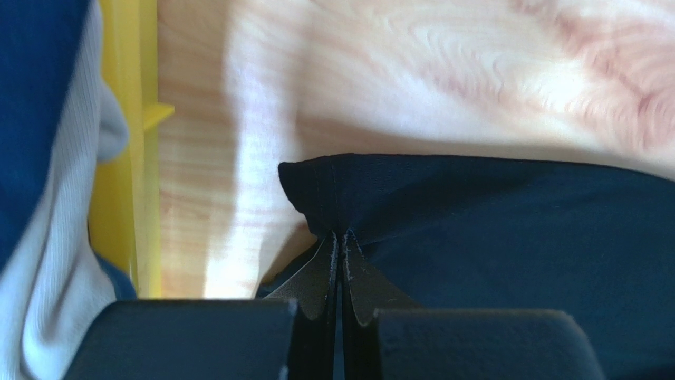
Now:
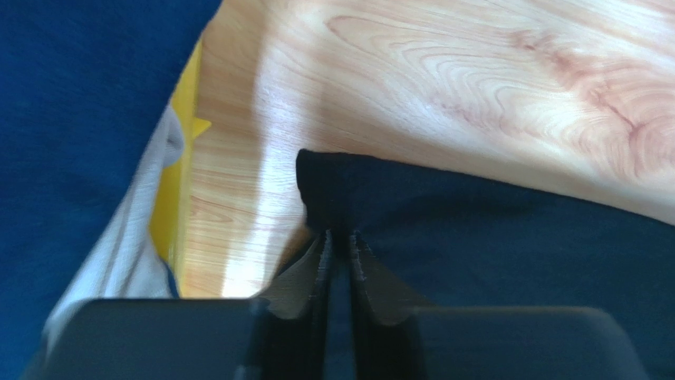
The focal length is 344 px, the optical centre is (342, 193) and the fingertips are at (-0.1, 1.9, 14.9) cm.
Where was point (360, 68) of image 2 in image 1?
[342, 40]
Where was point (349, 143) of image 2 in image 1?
[333, 125]
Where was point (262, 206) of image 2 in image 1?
[242, 199]
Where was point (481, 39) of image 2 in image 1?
[477, 1]
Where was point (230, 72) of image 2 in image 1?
[194, 49]
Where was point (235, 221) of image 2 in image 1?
[213, 217]
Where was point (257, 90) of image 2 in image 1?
[226, 70]
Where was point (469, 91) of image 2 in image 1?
[464, 62]
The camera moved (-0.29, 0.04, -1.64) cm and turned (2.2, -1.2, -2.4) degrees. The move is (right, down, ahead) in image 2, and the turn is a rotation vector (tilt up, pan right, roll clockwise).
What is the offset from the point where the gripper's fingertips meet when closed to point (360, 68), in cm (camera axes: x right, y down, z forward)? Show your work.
In image 1: (342, 40)
Lens distortion: small, but the parallax is too slight for a reliable depth
Depth ≈ 15.8 cm
Right of the camera = (x − centre x) × depth / focal length = (360 − 342) × 15.8 / 344 = 0.8 cm
Down from the camera = (y − centre y) × depth / focal length = (68 − 193) × 15.8 / 344 = -5.7 cm
Offset = (right, down, depth) − fingertips = (0.8, -5.7, 15.8) − (-0.1, 1.9, 14.9) = (0.9, -7.6, 0.9) cm
Would the fingertips close on that exact spot? no
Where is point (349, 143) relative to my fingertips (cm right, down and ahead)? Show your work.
In image 1: (333, 125)
Lens distortion: small
Corrected for the turn = (333, 125) rotated by (-2.2, 1.2, 2.4) degrees = (343, 138)
Shift in x = 343 − 349 = -6 px, too small to triangulate
Depth ≈ 17.4 cm
Right of the camera = (x − centre x) × depth / focal length = (349 − 342) × 17.4 / 344 = 0.4 cm
Down from the camera = (y − centre y) × depth / focal length = (143 − 193) × 17.4 / 344 = -2.5 cm
Offset = (right, down, depth) − fingertips = (0.4, -2.5, 17.4) − (-0.1, 1.9, 14.9) = (0.5, -4.4, 2.5) cm
Would the fingertips close on that exact spot? no
